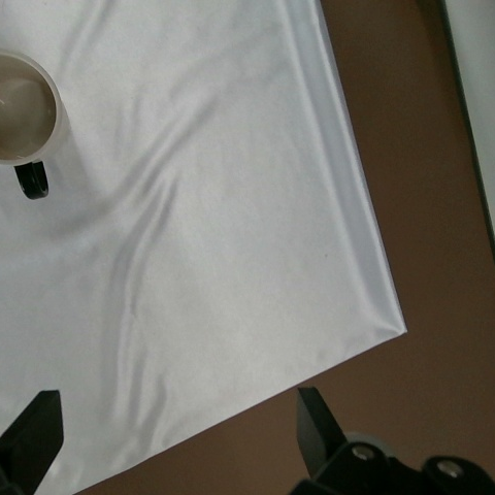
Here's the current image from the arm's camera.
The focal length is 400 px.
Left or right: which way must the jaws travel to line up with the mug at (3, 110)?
Left!

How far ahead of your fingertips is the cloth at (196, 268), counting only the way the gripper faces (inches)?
12.4 in from the fingertips.

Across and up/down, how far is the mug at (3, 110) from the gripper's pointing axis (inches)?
It's 7.5 in left and 6.7 in up in the gripper's frame.

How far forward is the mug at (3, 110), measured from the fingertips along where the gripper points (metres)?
0.259 m forward.

